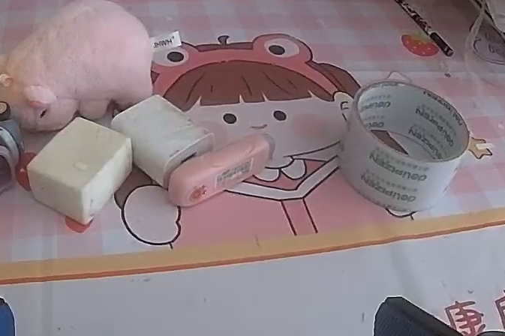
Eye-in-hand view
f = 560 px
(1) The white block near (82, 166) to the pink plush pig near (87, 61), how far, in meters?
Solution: 0.070
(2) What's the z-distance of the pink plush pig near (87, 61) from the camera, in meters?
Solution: 0.337
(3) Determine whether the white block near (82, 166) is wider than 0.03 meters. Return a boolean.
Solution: True
